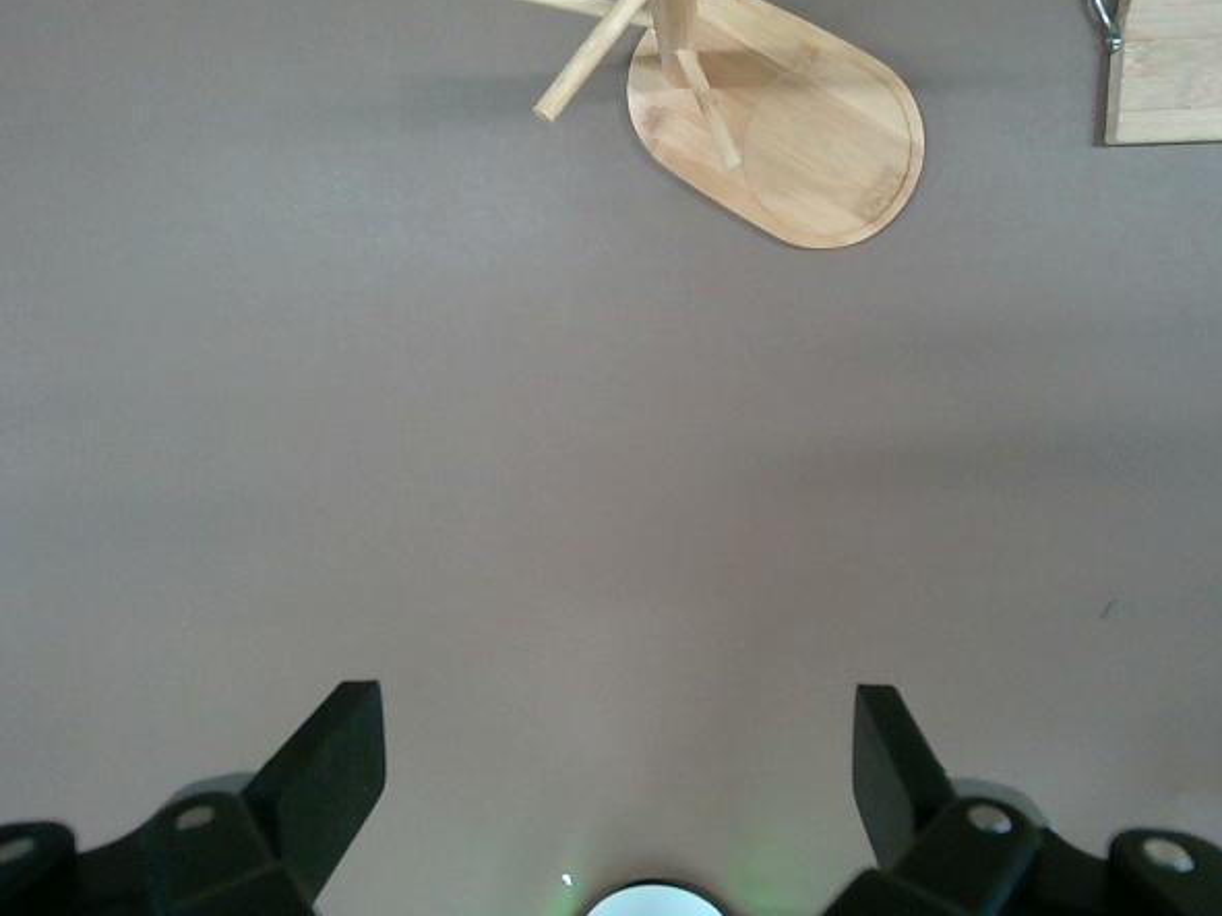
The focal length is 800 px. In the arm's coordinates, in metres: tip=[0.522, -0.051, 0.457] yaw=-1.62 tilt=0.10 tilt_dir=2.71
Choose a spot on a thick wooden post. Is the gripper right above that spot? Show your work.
Thick wooden post: pixel (677, 5)
Going straight down, the gripper lands at: (676, 403)
Offset right in the picture ≈ 0.009 m
Offset up in the picture ≈ 0.220 m
Picture right, in the arm's axes = (cos(yaw), sin(yaw)) = (cos(-1.62), sin(-1.62)) = (-0.049, -0.999)
Picture up, in the arm's axes = (-sin(yaw), cos(yaw)) = (0.999, -0.049)
Move = offset right × picture right + offset up × picture up = 0.009 × (-0.049, -0.999) + 0.220 × (0.999, -0.049) = (0.219, -0.020) m
Target = tip + move = (0.522, -0.051) + (0.219, -0.020) = (0.741, -0.071) m
Length of the move = √(0.219² + (-0.020)²) = 0.220 m
Lined up (within 0.02 m)? 0.220 ≥ 0.02, so no
